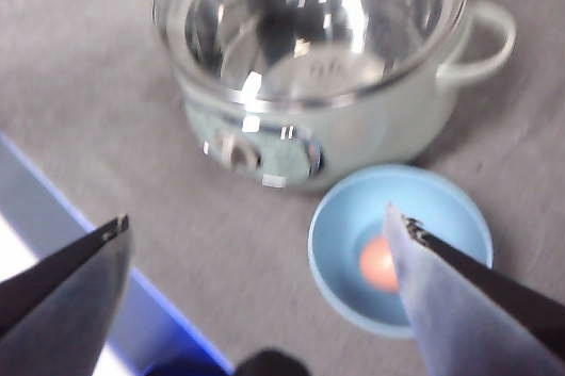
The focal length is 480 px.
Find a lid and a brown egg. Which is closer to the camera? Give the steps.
Lid: pixel (376, 7), depth ≈ 44.2 cm
Brown egg: pixel (376, 266), depth ≈ 34.6 cm
Depths: 34.6 < 44.2
Closer to the camera: brown egg
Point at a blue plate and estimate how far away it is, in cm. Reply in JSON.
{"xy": [348, 216], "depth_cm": 38.2}
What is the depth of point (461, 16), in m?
0.332
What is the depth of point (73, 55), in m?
0.601
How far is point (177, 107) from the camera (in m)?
0.519
